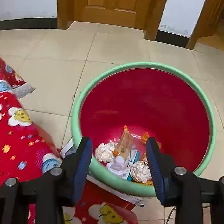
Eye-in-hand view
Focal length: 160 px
[INFO] the orange snack wrapper located at (x=125, y=143) or point (x=29, y=41) in front: The orange snack wrapper located at (x=125, y=143).
[INFO] distance point (x=208, y=127) to the orange snack wrapper located at (x=125, y=143): 23.1 cm.
[INFO] estimated depth of point (x=208, y=127): 24.5 cm.
[INFO] point (x=120, y=28) depth from viewpoint: 151.1 cm.
